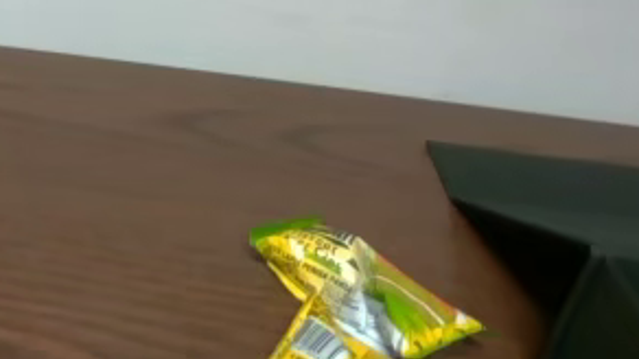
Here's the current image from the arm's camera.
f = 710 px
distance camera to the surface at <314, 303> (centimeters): 35
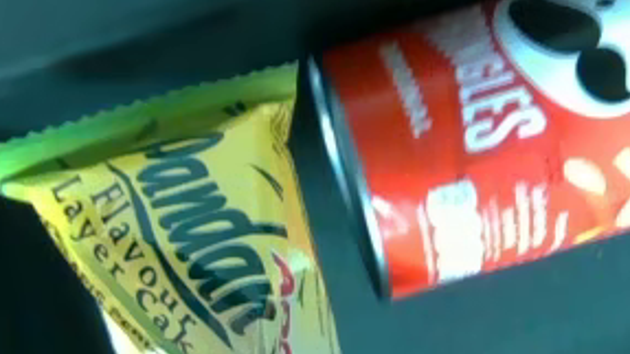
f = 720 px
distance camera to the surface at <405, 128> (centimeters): 16
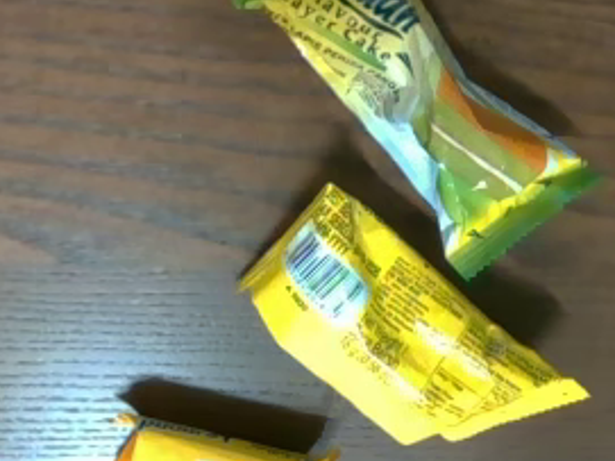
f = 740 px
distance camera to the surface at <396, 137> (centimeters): 23
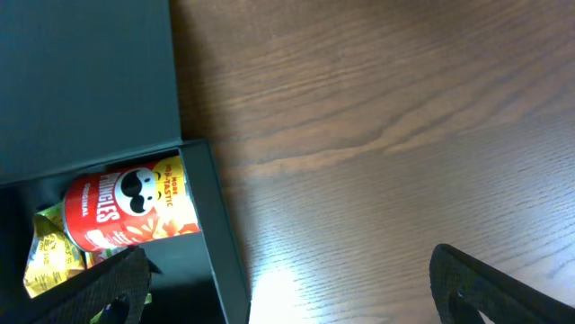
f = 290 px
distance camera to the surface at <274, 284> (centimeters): 31
